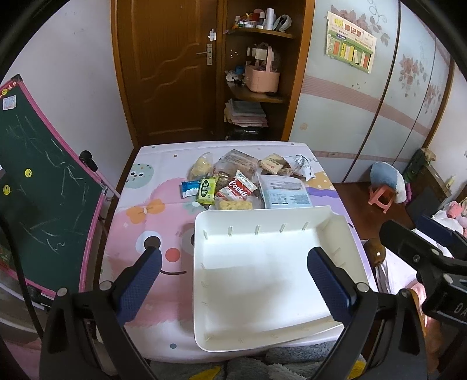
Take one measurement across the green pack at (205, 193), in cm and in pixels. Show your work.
Actual size ≈ 7.0 cm
Edges: (204, 204), (208, 177)
Size in the image = √((208 − 204)² + (204 − 177)²) = 27 px
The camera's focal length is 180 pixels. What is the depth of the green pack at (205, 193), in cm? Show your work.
Depth = focal length × actual size / size in the image = 180 × 7.0 / 27 = 46.7 cm
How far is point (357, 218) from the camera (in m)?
1.269
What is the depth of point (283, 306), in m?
0.296
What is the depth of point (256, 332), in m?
0.262
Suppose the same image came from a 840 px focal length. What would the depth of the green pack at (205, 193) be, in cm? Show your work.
Depth = focal length × actual size / size in the image = 840 × 7.0 / 27 = 217.8 cm
